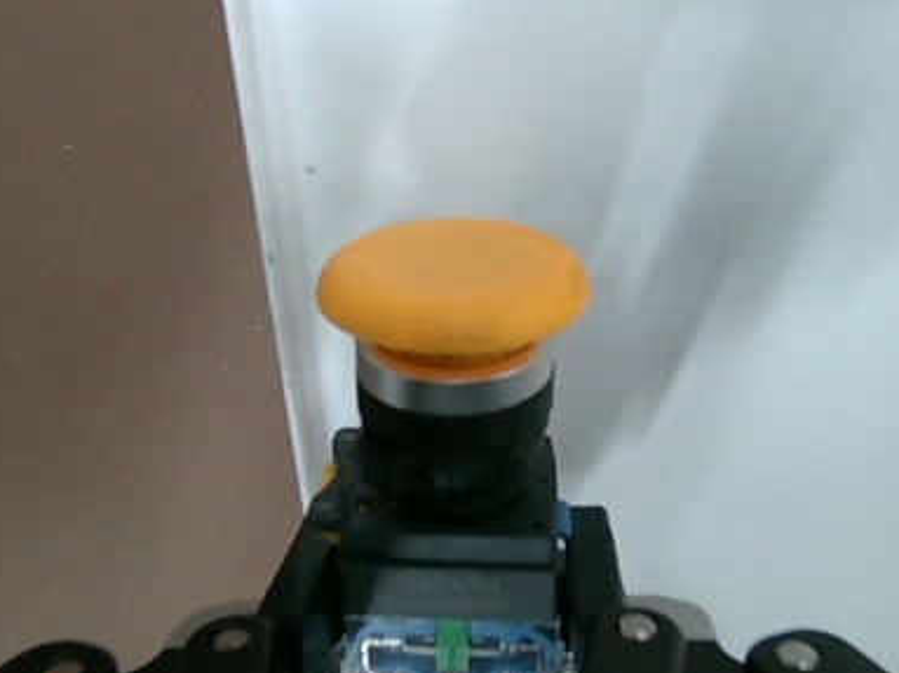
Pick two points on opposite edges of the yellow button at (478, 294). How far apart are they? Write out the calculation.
Real span ≈ 4.2 cm
Edges: (318, 294), (590, 294)
Span in the image = 590 - 318 = 272 px
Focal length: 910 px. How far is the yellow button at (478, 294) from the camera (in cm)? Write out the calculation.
Distance from the camera = focal length * real span / span in the image = 910 * 4.2 / 272 = 14.1 cm
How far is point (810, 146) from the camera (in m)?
0.24
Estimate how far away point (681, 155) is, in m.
0.25
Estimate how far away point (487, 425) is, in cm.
13.6
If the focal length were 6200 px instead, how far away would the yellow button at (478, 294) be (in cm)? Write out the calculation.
Distance from the camera = focal length * real span / span in the image = 6200 * 4.2 / 272 = 95.7 cm
